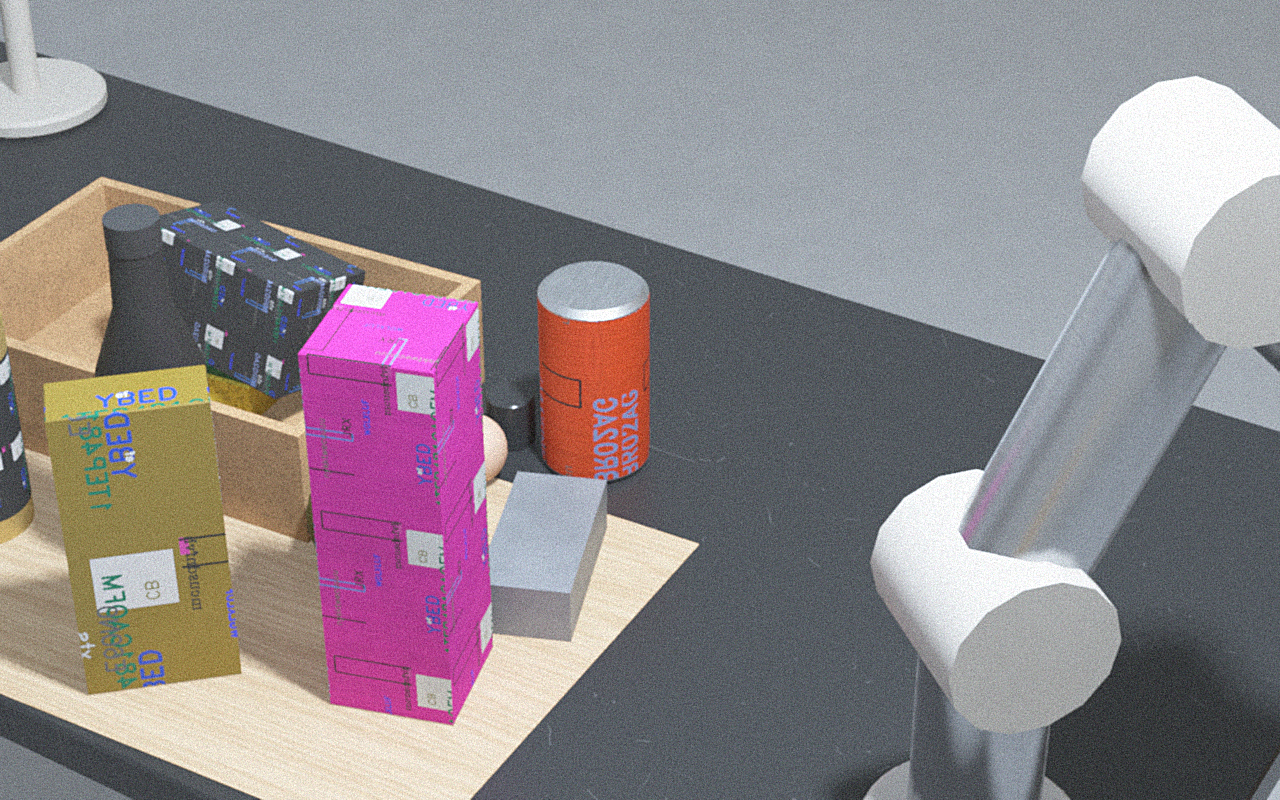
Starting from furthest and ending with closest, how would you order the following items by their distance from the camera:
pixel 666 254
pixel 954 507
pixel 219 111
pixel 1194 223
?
pixel 219 111 → pixel 666 254 → pixel 954 507 → pixel 1194 223

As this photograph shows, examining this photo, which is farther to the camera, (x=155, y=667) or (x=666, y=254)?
(x=666, y=254)

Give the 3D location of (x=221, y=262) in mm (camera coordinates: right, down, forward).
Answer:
(-255, -84, 1498)

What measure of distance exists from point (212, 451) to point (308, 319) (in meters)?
0.248

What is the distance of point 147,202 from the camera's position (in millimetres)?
1646

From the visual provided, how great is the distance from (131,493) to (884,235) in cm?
185.2

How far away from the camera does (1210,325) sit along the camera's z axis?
1012mm

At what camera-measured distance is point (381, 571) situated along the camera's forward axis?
125.9 cm

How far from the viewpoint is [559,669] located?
4.408 feet

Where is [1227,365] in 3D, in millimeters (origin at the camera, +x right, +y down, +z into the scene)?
(659, -39, 2758)

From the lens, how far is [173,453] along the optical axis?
1.256m

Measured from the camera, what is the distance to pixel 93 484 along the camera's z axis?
49.42 inches

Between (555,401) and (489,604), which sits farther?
(555,401)

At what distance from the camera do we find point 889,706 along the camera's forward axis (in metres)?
1.318

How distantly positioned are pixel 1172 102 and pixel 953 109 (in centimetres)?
228.6

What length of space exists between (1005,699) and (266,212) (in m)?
0.859

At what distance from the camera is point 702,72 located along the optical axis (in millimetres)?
3399
